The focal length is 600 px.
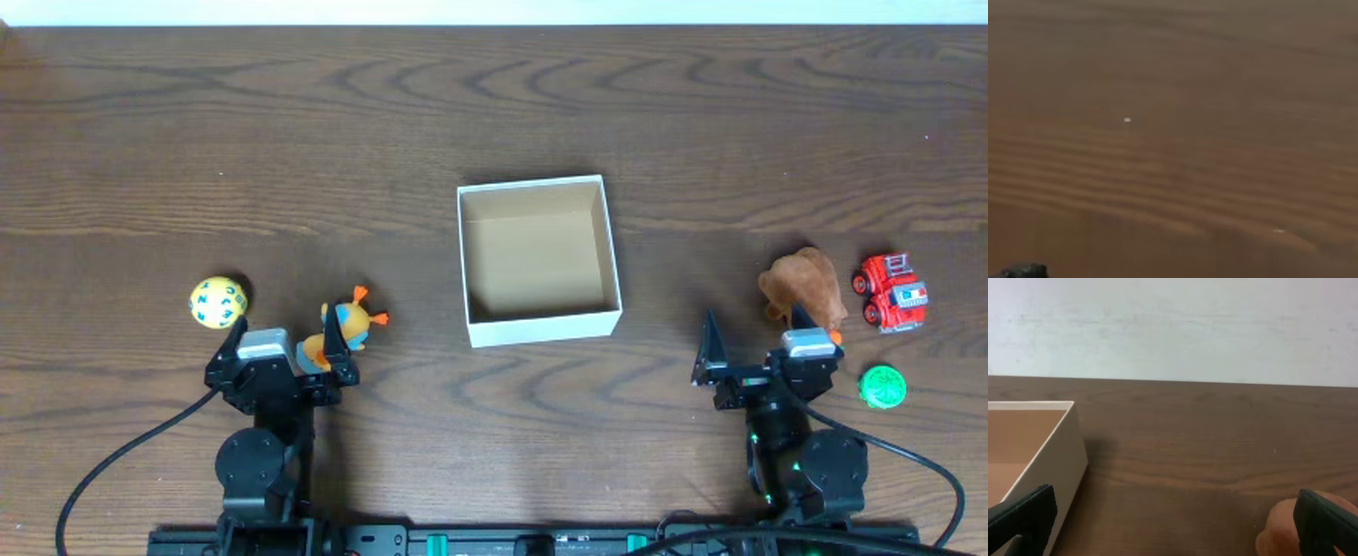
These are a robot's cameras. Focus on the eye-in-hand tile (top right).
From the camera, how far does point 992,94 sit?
47.7cm

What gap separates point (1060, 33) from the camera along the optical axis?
0.551 meters

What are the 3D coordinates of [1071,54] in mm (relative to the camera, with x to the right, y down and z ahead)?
(-78, -70, 518)

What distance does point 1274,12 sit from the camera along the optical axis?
1.814 ft

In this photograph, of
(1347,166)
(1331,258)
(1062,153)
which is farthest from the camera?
(1062,153)

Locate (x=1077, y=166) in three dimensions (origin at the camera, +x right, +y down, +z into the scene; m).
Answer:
(-0.055, 0.016, 0.398)

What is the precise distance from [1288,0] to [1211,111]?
198mm

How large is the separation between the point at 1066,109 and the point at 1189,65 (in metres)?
0.100

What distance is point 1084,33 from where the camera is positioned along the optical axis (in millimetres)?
547

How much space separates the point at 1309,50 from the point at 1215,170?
0.167m

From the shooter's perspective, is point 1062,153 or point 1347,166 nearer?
point 1347,166

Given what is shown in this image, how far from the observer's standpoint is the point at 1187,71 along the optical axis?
479mm

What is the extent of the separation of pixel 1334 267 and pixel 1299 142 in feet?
0.354

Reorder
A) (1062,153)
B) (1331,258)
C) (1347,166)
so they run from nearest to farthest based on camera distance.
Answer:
(1331,258)
(1347,166)
(1062,153)

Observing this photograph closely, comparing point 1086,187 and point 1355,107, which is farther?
point 1355,107

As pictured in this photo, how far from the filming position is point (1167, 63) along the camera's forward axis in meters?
0.493

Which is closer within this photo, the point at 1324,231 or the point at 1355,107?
the point at 1324,231

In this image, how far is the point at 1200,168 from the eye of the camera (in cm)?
38.4

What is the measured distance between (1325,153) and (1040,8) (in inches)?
13.15

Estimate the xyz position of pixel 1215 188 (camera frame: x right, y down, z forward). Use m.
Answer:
(0.026, 0.029, 0.366)

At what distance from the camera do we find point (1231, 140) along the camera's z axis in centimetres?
40.3

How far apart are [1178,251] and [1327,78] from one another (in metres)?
0.197

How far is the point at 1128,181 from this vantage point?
38.0cm
